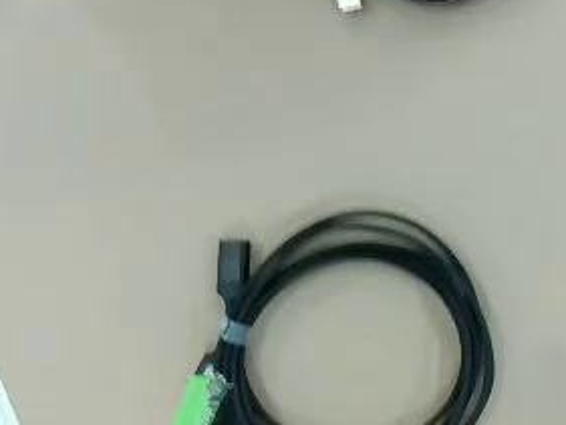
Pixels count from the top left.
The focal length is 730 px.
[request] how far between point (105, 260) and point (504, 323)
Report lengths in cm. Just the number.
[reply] 23.3
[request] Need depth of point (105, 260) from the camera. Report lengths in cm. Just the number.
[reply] 42.2
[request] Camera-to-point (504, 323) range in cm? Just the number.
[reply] 39.9
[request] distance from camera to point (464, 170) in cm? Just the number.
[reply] 40.6
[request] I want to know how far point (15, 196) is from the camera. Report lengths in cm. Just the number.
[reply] 43.0
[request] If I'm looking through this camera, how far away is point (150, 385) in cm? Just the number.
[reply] 41.6
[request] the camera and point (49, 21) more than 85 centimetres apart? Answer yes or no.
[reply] no
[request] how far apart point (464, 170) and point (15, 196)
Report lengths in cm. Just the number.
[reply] 26.8
